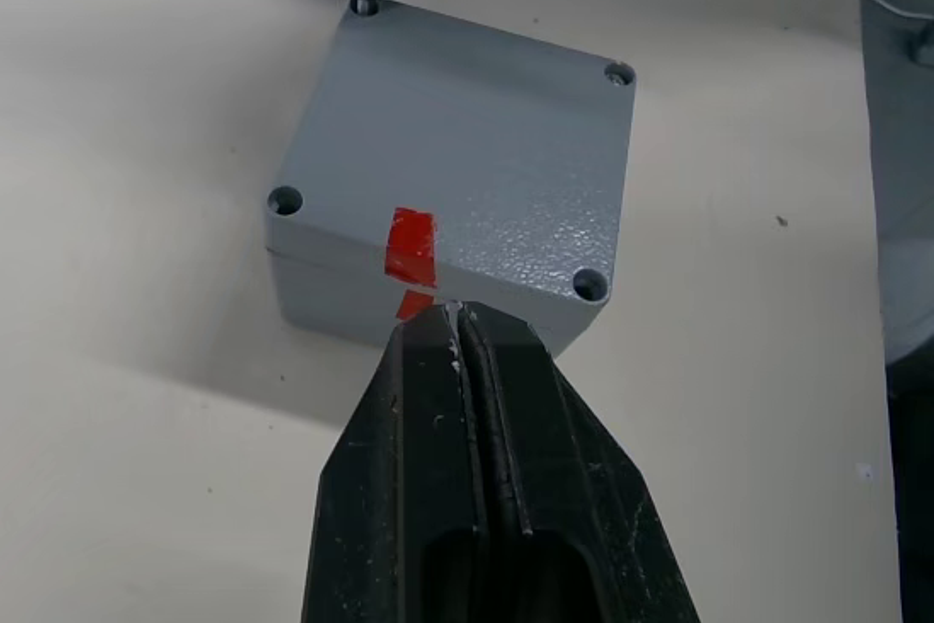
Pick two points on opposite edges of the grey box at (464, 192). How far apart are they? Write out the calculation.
Actual span ≈ 7.2 cm
Opposite edges: (290, 149), (617, 231)
Span in the image = sqrt((617 - 290)^2 + (231 - 149)^2) = 337 px
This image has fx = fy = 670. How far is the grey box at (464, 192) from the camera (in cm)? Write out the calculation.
Depth = focal length * actual span / span in the image = 670 * 7.2 / 337 = 14.3 cm
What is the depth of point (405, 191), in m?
0.141
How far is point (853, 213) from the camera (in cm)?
22.7
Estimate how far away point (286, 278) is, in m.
0.159
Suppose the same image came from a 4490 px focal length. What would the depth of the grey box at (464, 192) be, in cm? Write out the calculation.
Depth = focal length * actual span / span in the image = 4490 * 7.2 / 337 = 95.9 cm
